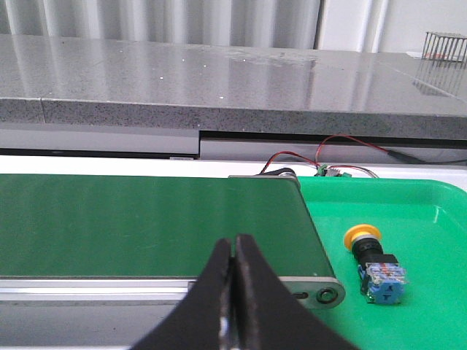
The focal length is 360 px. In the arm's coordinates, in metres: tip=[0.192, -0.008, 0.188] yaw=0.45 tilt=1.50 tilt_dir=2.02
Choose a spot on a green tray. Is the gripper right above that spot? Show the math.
Green tray: pixel (419, 214)
Going straight down, the gripper lands: below the picture
Error right in the picture ≈ 0.237 m
Error up in the picture ≈ 0.309 m
Picture right, in the arm's axes = (cos(yaw), sin(yaw)) = (cos(0.45), sin(0.45)) = (0.900, 0.435)
Picture up, in the arm's axes = (-sin(yaw), cos(yaw)) = (-0.435, 0.900)
Move = error right · picture right + error up · picture up = 0.237 · (0.900, 0.435) + 0.309 · (-0.435, 0.900) = (0.079, 0.381) m
Target = tip + move = (0.192, -0.008) + (0.079, 0.381) = (0.271, 0.373) m
Length of the move = √(0.079² + 0.381²) = 0.389 m
Lined up (within 0.02 m)? 0.389 ≥ 0.02, so no
